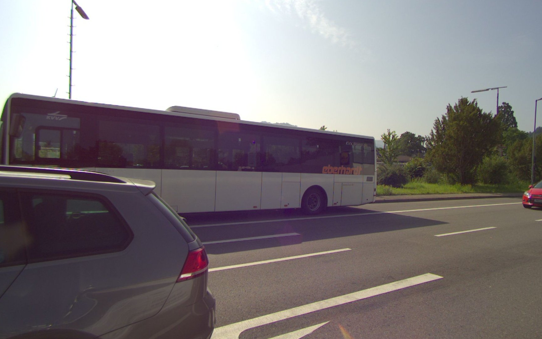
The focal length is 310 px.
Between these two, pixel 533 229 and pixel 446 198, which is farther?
pixel 446 198

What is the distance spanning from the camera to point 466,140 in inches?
1108

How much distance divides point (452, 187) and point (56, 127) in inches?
991

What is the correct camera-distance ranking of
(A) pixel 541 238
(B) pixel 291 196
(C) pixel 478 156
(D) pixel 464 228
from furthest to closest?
(C) pixel 478 156
(B) pixel 291 196
(D) pixel 464 228
(A) pixel 541 238

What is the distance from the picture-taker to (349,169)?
11.8 metres

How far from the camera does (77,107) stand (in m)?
7.10

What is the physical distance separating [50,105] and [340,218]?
26.9 feet

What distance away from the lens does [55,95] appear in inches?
272

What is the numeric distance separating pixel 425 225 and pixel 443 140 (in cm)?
2157

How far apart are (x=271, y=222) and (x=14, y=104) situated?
21.8ft

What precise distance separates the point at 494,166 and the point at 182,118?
34552mm

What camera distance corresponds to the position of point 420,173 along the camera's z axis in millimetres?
32814

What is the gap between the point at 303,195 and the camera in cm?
1068

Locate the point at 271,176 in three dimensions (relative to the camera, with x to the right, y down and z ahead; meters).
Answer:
(0.03, 0.22, 9.89)

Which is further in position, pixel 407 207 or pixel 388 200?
pixel 388 200

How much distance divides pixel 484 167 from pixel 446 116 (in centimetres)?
770

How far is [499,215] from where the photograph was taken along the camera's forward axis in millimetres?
11544

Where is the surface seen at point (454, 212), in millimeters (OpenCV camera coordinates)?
(7179, 1609, 12019)

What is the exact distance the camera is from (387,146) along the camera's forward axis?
3360 cm

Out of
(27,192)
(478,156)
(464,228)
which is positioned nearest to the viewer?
(27,192)

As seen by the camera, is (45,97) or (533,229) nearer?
(45,97)

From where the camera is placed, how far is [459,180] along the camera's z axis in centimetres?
2794

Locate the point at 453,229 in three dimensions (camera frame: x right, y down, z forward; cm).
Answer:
(493, 156, 829)
